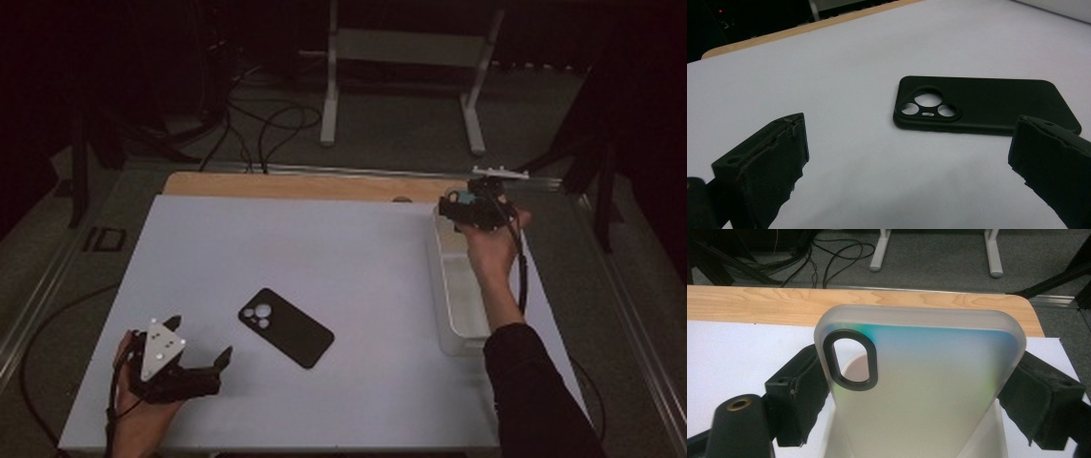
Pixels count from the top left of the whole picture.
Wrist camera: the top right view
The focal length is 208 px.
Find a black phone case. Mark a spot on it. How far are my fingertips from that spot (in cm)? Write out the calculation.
Where the fingertips would meet: pixel (906, 128), depth ≈ 11.4 cm
Black phone case: pixel (982, 107), depth ≈ 20.0 cm
Ahead = object depth − fingertip depth = 20.0 − 11.4 = 8.6 cm
Right of the fingertips ≈ 8.1 cm
Down from the fingertips ≈ -1.5 cm
Straight-line distance = √(ahead² + right² + down²) = √(8.6² + 8.1² + (-1.5)²) = 11.9 cm
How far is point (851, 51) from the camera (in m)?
0.317
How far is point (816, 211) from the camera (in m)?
0.153
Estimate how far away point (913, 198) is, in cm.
15.5
